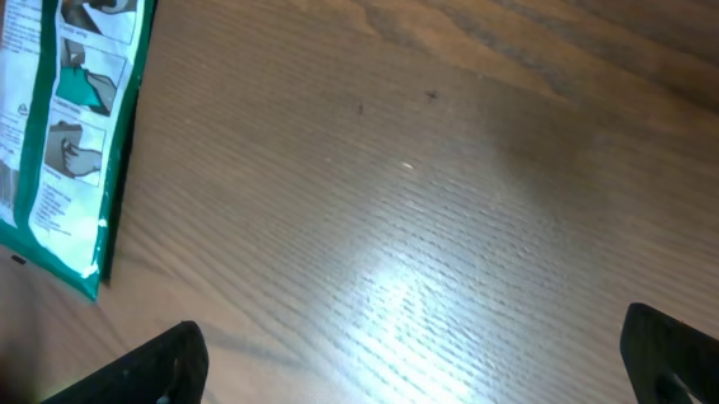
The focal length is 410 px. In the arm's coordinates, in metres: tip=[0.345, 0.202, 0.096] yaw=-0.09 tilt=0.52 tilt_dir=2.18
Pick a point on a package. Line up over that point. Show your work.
Package: at (78, 15)
Spot straight below the gripper: (480, 266)
Error right in the picture ≈ -0.247 m
Error up in the picture ≈ 0.140 m
Picture right, in the arm's axes = (cos(yaw), sin(yaw)) = (cos(-0.09), sin(-0.09)) = (0.996, -0.090)
Picture up, in the arm's axes = (-sin(yaw), cos(yaw)) = (0.090, 0.996)
Move = error right × picture right + error up × picture up = -0.247 × (0.996, -0.090) + 0.140 × (0.090, 0.996) = (-0.233, 0.162) m
Goal = tip + move = (0.345, 0.202) + (-0.233, 0.162) = (0.112, 0.364) m
Distance to move = √((-0.233)² + 0.162²) = 0.284 m
Lined up before the move (within 0.02 m)? 0.284 ≥ 0.02, so no
